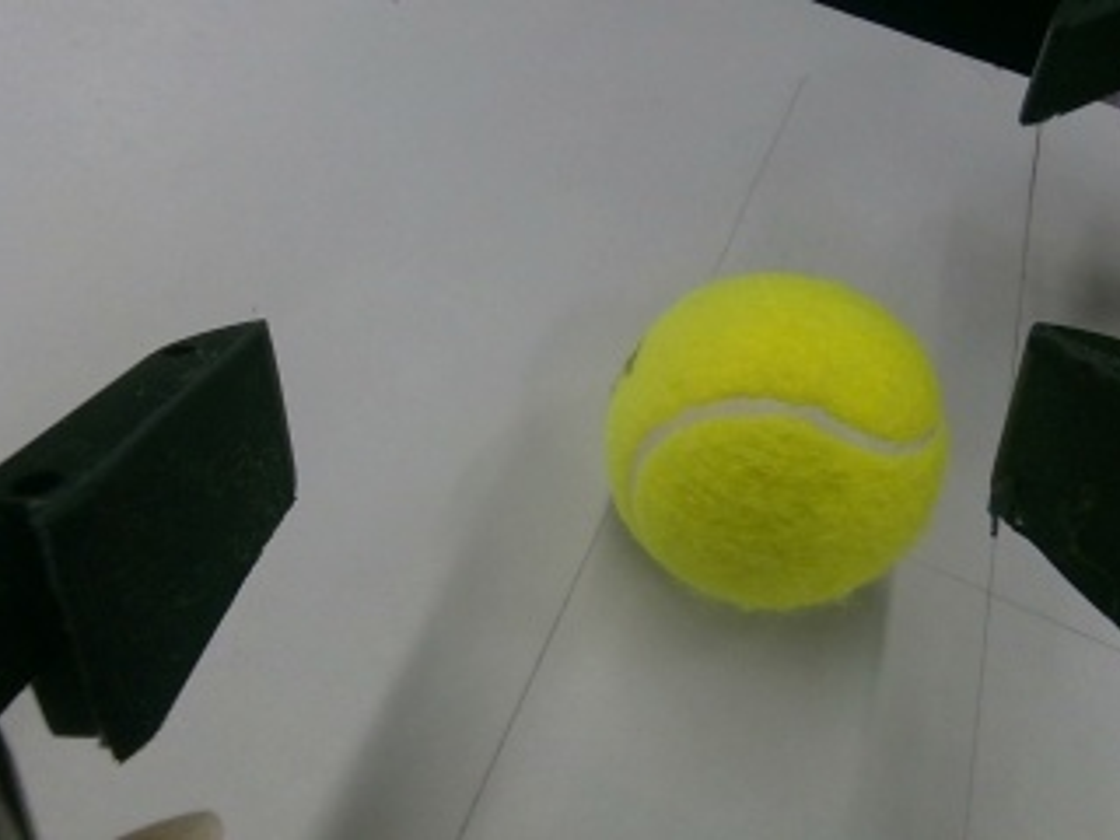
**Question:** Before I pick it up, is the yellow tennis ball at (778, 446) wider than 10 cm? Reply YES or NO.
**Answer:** NO

